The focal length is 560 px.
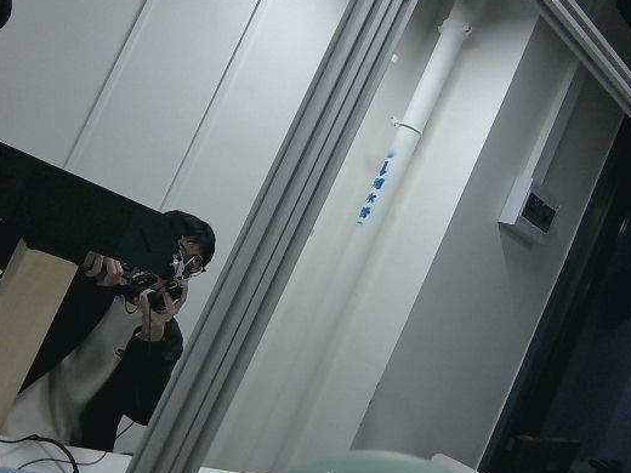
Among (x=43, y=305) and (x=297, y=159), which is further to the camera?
(x=43, y=305)

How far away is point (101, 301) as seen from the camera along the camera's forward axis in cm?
144.8

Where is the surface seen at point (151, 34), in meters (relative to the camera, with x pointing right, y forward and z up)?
(-0.674, 2.334, 0.829)

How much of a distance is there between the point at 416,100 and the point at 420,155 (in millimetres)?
274

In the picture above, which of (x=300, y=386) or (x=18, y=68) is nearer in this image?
(x=18, y=68)

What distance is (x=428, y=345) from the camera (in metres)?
2.601

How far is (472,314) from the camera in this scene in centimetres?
273.3

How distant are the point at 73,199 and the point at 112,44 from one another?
4.818 feet

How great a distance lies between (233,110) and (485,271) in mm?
1415

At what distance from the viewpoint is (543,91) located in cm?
273.0

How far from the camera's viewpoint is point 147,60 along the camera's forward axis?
2343 millimetres

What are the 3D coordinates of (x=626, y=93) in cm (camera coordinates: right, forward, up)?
(46.4, 83.2, 21.3)

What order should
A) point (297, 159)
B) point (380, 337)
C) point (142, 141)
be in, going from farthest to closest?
1. point (380, 337)
2. point (142, 141)
3. point (297, 159)

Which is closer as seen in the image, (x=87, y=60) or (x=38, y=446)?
(x=38, y=446)

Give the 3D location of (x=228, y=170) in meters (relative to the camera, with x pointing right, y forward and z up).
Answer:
(-0.393, 2.571, 0.300)

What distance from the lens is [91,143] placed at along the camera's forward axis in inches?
89.68

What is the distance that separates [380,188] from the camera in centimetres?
274.7

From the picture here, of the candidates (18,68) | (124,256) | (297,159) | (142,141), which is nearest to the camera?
(297,159)

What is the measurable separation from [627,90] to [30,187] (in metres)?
0.980

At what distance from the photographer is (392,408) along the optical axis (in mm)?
2543

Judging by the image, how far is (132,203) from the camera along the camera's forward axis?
1.095 m

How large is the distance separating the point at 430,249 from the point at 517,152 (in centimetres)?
66.9

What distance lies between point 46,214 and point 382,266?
1.868 m
